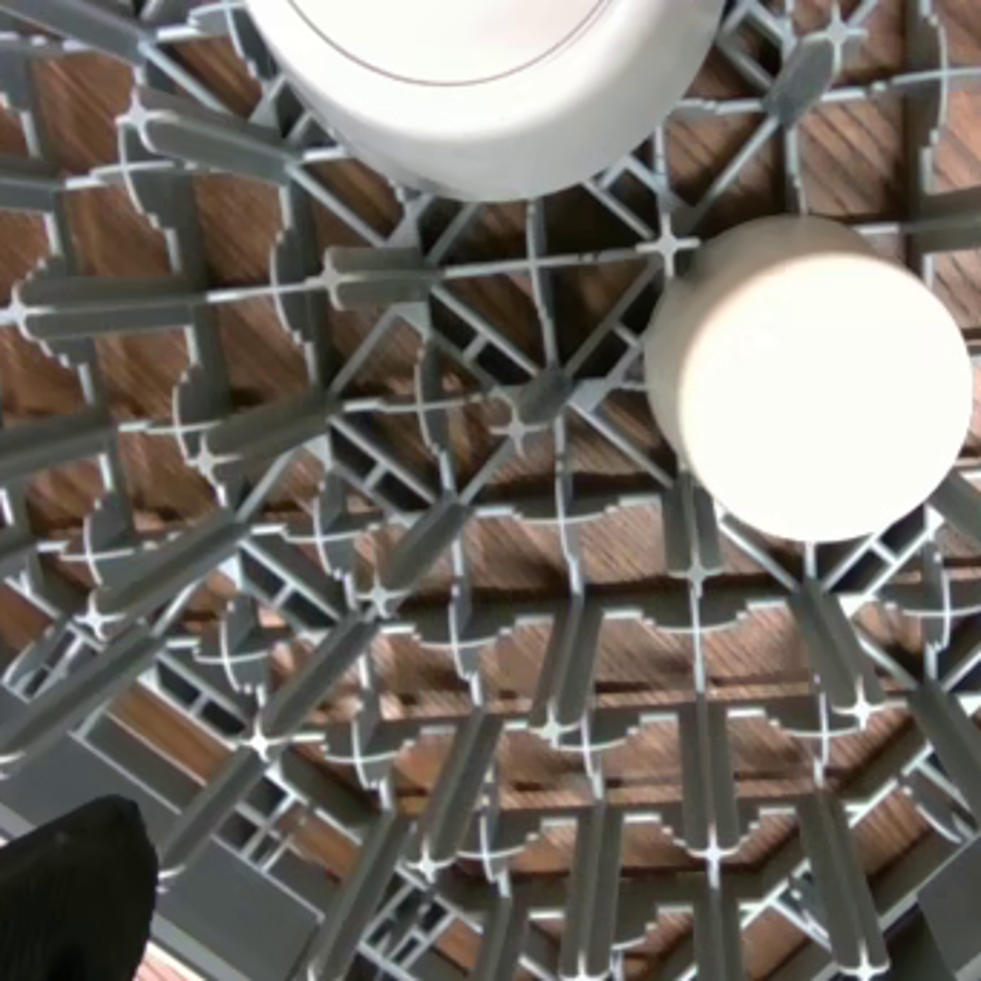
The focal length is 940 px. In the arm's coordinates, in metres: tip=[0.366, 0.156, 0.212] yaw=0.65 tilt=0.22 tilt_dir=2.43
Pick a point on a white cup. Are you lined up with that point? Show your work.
White cup: pixel (809, 363)
Spot straight below the gripper: (630, 472)
Offset right in the image ≈ 0.035 m
Offset up in the image ≈ 0.043 m
Image right, in the arm's axes = (cos(yaw), sin(yaw)) = (cos(0.65), sin(0.65)) = (0.796, 0.605)
Image up, in the arm's axes = (-sin(yaw), cos(yaw)) = (-0.605, 0.796)
Move = offset right × image right + offset up × image up = 0.035 × (0.796, 0.605) + 0.043 × (-0.605, 0.796) = (0.002, 0.055) m
Goal = tip + move = (0.366, 0.156) + (0.002, 0.055) = (0.368, 0.211) m
Distance to move = √(0.002² + 0.055²) = 0.055 m
Lined up (within 0.02 m)? 0.055 ≥ 0.02, so no
